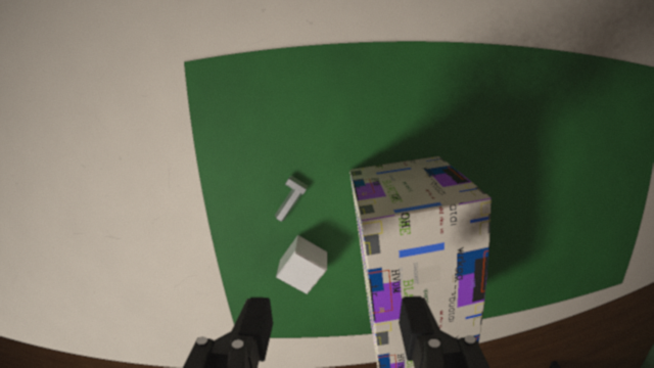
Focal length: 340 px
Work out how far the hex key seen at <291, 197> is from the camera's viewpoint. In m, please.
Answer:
0.272 metres.
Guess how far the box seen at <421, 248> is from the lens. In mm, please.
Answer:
184 millimetres.
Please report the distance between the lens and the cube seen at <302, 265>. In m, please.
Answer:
0.266 metres.
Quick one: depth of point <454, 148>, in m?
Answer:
0.267 metres.
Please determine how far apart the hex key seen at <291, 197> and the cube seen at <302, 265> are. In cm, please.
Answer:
5.5 centimetres.
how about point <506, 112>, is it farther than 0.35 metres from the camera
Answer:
No.
